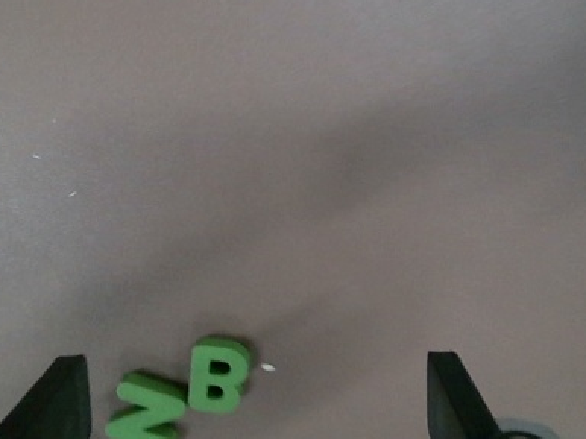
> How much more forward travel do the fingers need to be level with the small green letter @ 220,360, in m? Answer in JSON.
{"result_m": 0.079}
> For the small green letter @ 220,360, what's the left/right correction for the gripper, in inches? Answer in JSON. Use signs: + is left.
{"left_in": 0.8}
